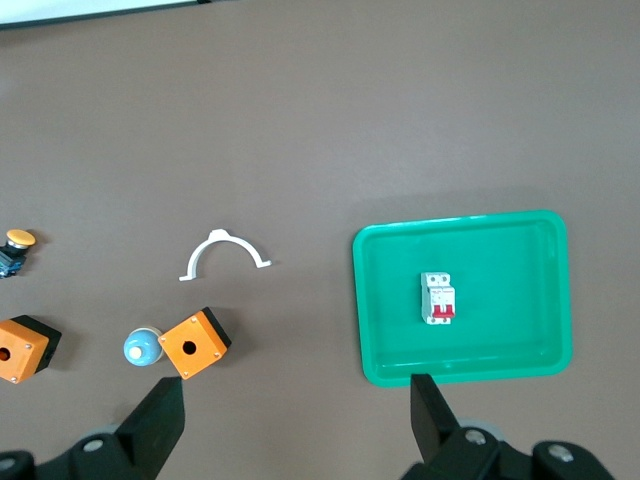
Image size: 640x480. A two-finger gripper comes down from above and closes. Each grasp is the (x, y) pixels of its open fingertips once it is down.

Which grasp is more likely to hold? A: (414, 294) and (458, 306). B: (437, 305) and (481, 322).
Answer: A

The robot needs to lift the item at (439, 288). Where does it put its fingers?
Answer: [[418, 297], [456, 297]]

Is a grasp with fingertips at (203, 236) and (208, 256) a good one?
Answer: Yes

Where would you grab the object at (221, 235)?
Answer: [[219, 223], [223, 246]]

